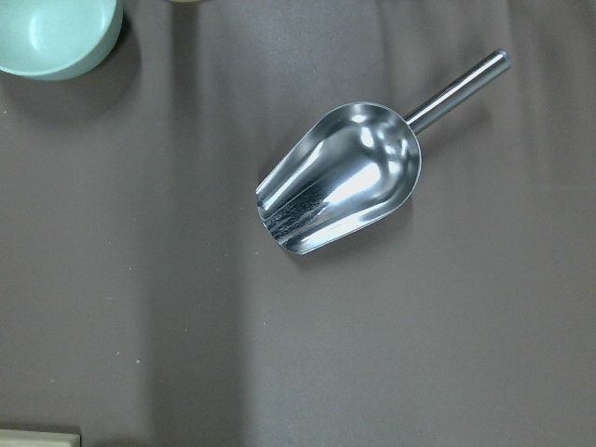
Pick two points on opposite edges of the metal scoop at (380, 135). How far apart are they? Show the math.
Physical size ≈ 8.2 cm
Edges: (349, 104), (419, 175)
Size in pixels = √((419 - 349)² + (175 - 104)²) = 100 px
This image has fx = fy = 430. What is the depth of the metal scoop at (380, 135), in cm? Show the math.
Distance from the camera = focal length · physical size / size in pixels = 430 · 8.2 / 100 = 35.3 cm
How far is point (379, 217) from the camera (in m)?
0.36
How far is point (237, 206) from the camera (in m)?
0.39
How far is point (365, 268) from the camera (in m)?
0.39
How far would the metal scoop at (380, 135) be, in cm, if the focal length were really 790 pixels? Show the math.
Distance from the camera = focal length · physical size / size in pixels = 790 · 8.2 / 100 = 64.8 cm
